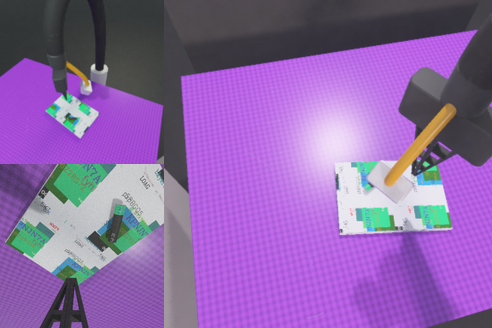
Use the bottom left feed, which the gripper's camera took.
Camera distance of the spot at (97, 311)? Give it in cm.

Roughly 24.1 cm from the viewpoint.

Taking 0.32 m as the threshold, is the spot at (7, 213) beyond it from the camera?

no

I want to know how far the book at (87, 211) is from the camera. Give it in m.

0.130 m, roughly.

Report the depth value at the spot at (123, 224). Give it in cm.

13.6 cm from the camera.

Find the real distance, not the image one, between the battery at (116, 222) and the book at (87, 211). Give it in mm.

They're about 35 mm apart.

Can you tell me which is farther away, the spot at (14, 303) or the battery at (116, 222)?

Probably the spot at (14, 303).

